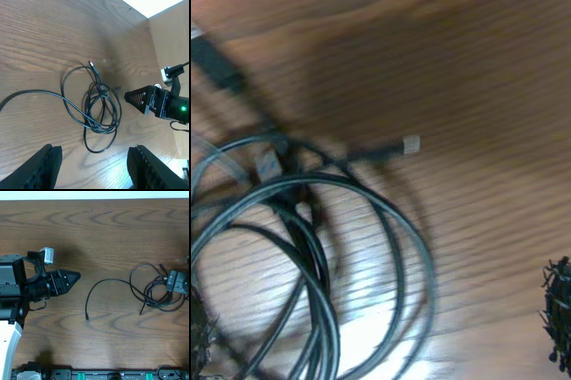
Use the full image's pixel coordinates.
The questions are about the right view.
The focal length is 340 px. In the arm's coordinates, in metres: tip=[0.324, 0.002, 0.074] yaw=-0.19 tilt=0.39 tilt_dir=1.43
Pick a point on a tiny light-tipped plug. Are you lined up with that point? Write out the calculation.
Tiny light-tipped plug: pixel (407, 146)
Spot straight below the gripper: (371, 249)
Offset right in the picture ≈ 0.018 m
Offset up in the picture ≈ 0.053 m
Picture right, in the arm's axes = (cos(yaw), sin(yaw)) = (cos(-0.19), sin(-0.19)) = (0.982, -0.189)
Picture up, in the arm's axes = (-sin(yaw), cos(yaw)) = (0.189, 0.982)
Move = offset right × picture right + offset up × picture up = 0.018 × (0.982, -0.189) + 0.053 × (0.189, 0.982) = (0.028, 0.049) m
New position = tip + move = (0.324, 0.002) + (0.028, 0.049) = (0.352, 0.051) m
Distance to move = √(0.028² + 0.049²) = 0.056 m
Lined up (within 0.02 m)? 0.056 ≥ 0.02, so no
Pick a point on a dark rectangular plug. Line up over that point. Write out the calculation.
Dark rectangular plug: pixel (208, 58)
Spot straight below the gripper: (371, 249)
Offset right in the picture ≈ -0.083 m
Offset up in the picture ≈ 0.097 m
Picture right, in the arm's axes = (cos(yaw), sin(yaw)) = (cos(-0.19), sin(-0.19)) = (0.982, -0.189)
Picture up, in the arm's axes = (-sin(yaw), cos(yaw)) = (0.189, 0.982)
Move = offset right × picture right + offset up × picture up = -0.083 × (0.982, -0.189) + 0.097 × (0.189, 0.982) = (-0.063, 0.111) m
New position = tip + move = (0.324, 0.002) + (-0.063, 0.111) = (0.261, 0.113) m
Distance to move = √((-0.063)² + 0.111²) = 0.128 m
Already lined up (within 0.02 m)? 0.128 ≥ 0.02, so no
